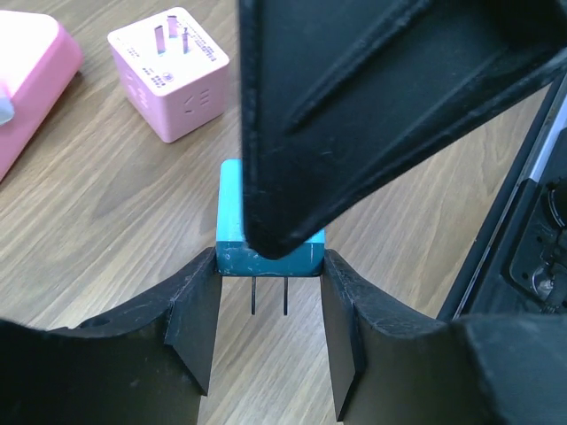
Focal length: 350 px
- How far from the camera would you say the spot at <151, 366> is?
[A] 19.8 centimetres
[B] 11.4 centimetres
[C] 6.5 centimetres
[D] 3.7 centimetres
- [C] 6.5 centimetres
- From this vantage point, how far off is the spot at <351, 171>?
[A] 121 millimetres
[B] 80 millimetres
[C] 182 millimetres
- [B] 80 millimetres
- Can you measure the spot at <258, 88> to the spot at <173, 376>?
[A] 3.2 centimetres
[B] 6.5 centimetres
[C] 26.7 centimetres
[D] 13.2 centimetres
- [B] 6.5 centimetres
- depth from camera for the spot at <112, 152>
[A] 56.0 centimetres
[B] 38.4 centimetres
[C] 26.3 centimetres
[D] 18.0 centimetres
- [C] 26.3 centimetres
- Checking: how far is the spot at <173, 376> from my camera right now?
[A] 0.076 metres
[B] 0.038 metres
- [A] 0.076 metres
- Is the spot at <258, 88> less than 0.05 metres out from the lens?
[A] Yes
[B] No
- [B] No
